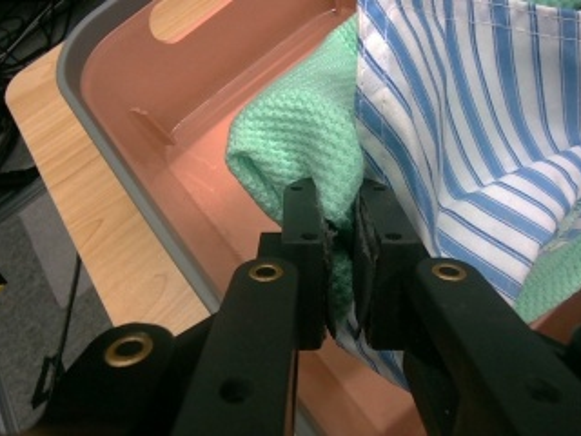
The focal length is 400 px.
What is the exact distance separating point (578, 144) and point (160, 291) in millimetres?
214

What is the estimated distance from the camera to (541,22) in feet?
0.341

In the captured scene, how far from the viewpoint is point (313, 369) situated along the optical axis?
6.59 inches

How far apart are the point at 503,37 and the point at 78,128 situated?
296 mm

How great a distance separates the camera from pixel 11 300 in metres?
1.105

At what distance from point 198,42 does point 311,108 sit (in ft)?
0.589

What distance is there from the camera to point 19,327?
1069 millimetres

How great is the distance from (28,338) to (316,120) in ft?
4.019

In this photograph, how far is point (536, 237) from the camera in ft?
0.338

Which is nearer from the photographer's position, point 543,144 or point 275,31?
point 543,144

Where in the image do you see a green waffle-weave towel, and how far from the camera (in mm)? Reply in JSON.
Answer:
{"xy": [304, 144], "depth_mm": 101}

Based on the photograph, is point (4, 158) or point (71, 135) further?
point (4, 158)

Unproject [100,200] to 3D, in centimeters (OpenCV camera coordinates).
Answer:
(-12.9, -1.2, 27.4)

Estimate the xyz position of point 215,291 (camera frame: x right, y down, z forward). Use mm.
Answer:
(-25, 25, 135)

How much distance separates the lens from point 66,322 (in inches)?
40.89

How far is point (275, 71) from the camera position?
0.275 m

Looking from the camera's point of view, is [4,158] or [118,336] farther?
[4,158]

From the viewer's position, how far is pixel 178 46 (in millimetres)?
239
